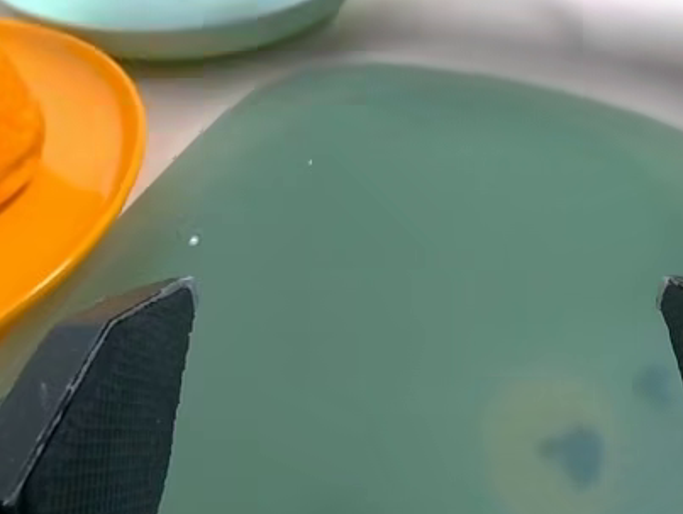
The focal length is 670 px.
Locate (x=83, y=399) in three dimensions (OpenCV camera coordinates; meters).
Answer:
(-0.026, 0.014, 0.068)

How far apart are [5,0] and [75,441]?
299 millimetres

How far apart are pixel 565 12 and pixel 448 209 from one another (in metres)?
0.163

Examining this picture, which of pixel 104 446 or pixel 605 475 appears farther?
pixel 605 475

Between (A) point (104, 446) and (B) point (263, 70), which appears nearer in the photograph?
(A) point (104, 446)

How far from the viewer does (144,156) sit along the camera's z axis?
0.826ft

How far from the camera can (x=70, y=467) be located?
0.065 metres

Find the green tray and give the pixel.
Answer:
(468, 345)

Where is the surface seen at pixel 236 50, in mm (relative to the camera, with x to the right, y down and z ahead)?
(-46, -90, 291)

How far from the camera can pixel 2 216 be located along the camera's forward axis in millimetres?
226

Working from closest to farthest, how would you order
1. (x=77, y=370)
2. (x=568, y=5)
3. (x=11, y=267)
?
(x=77, y=370) → (x=11, y=267) → (x=568, y=5)

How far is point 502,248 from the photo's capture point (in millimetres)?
213

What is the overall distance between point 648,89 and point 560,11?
74mm

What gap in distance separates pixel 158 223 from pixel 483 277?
0.108m

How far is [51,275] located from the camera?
18.9 centimetres

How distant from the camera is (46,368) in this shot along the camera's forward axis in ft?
0.230

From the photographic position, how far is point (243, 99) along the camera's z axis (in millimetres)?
274

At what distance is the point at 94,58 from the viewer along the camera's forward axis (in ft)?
0.878
